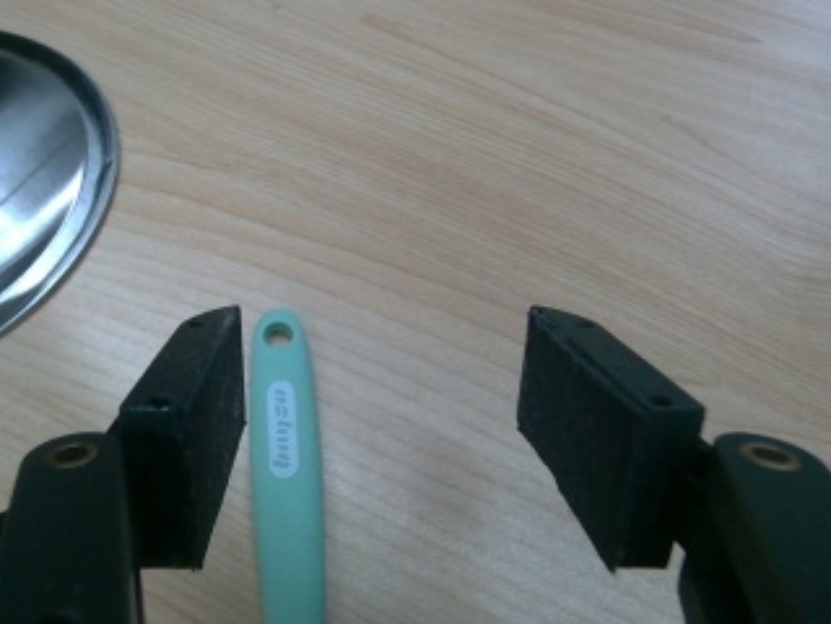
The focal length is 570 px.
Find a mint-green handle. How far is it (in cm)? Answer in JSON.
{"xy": [286, 453], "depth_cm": 13.8}
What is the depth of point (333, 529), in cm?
13.9
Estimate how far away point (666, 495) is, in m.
0.071
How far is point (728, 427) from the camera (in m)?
0.151
